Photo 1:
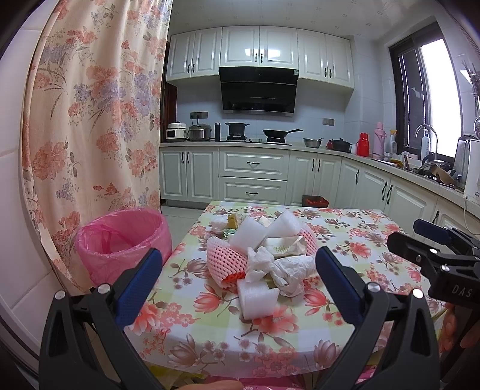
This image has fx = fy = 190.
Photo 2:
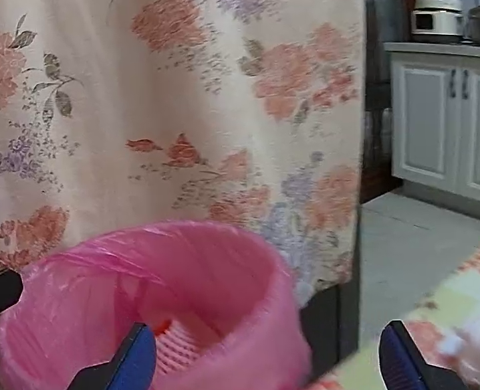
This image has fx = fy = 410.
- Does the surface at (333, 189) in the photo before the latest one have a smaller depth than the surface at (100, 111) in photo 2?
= Nope
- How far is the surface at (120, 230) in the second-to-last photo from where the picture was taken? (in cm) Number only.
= 46.2
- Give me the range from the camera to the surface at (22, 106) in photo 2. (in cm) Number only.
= 36.8
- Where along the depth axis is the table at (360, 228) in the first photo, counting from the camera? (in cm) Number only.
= 55.2
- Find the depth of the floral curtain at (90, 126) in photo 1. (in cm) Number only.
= 39.8
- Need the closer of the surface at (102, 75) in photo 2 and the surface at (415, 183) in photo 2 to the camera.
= surface at (102, 75) in photo 2
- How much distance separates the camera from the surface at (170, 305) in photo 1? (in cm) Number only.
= 27.9
